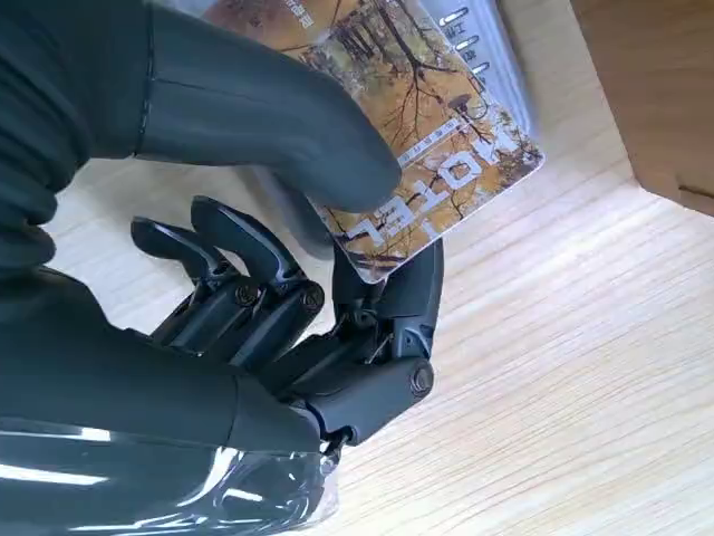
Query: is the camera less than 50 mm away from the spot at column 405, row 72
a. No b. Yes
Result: a. No
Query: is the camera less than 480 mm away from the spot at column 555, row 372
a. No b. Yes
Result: b. Yes
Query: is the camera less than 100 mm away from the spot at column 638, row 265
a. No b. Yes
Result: a. No
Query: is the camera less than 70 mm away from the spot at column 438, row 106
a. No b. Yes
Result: a. No
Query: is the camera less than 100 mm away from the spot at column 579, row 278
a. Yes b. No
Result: b. No
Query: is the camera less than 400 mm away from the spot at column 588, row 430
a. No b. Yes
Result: b. Yes
